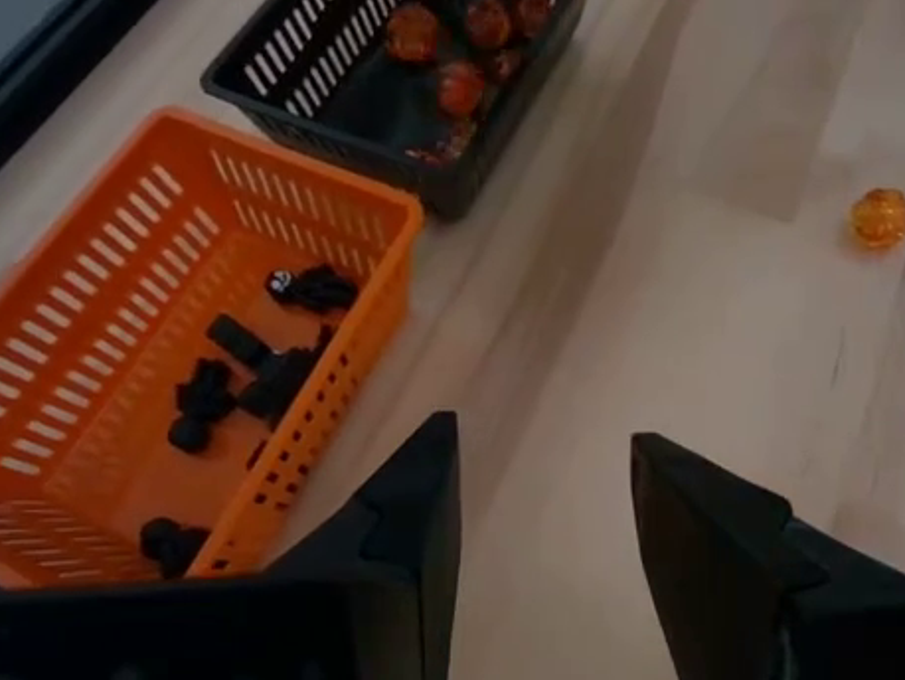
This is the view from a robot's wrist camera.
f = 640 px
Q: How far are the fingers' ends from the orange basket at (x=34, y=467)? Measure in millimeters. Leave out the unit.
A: 217
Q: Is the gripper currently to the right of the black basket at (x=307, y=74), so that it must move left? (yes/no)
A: Yes
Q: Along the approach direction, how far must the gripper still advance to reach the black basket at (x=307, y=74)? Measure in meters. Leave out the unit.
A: 0.21
